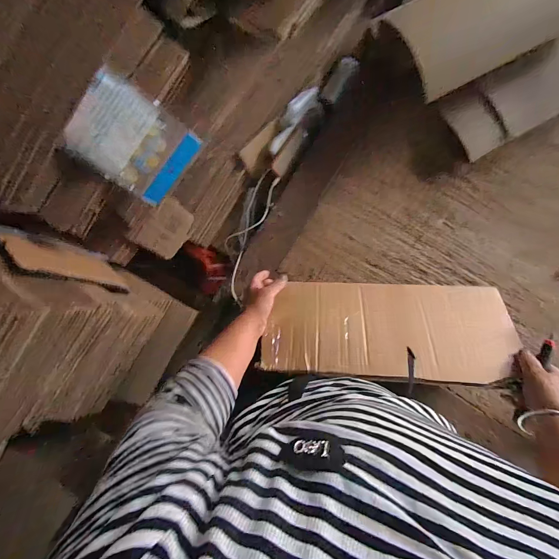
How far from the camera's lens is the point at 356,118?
62.9 cm

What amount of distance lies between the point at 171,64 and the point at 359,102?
0.391 meters

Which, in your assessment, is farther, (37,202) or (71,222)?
(71,222)

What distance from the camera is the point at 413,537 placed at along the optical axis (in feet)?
0.565

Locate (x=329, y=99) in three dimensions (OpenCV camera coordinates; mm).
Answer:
(107, -383, 622)

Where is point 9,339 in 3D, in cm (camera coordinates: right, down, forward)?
(-36.2, 8.0, 38.8)

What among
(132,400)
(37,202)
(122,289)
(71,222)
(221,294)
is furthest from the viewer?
(221,294)

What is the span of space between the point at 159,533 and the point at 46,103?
459 mm

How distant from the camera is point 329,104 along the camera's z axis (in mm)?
625

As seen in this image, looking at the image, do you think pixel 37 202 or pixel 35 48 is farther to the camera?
pixel 37 202

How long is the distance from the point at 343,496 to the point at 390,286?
0.468 metres

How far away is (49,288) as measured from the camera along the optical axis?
1.463 feet

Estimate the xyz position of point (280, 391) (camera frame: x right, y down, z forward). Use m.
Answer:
(0.001, 0.173, 0.457)

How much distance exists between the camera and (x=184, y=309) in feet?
2.230

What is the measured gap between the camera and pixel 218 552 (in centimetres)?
15.1

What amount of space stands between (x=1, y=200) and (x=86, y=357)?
28.7 centimetres

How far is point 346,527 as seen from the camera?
0.563 feet

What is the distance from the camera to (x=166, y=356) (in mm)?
684

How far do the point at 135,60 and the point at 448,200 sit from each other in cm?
63.1

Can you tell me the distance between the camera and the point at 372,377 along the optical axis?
47.8 cm

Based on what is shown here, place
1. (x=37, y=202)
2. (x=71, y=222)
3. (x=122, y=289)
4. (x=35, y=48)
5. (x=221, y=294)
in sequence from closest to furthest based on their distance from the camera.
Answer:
(x=35, y=48) → (x=37, y=202) → (x=71, y=222) → (x=122, y=289) → (x=221, y=294)

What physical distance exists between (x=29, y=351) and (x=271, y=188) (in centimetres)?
53.5

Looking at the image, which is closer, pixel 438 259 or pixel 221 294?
pixel 438 259
